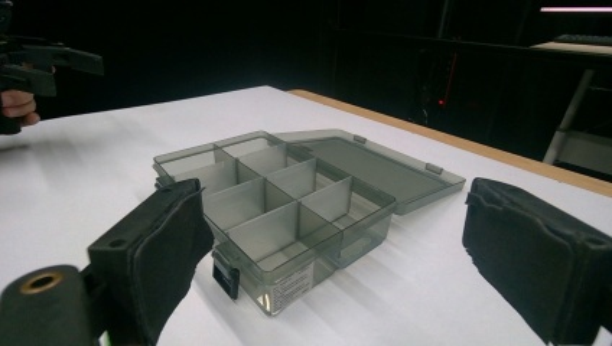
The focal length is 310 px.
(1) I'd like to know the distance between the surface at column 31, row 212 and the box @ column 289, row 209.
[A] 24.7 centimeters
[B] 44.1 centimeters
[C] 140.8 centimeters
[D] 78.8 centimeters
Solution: A
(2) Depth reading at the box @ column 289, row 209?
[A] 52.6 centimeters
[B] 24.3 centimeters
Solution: B
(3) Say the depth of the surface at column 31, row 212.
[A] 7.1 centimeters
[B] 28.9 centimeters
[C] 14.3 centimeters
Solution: B
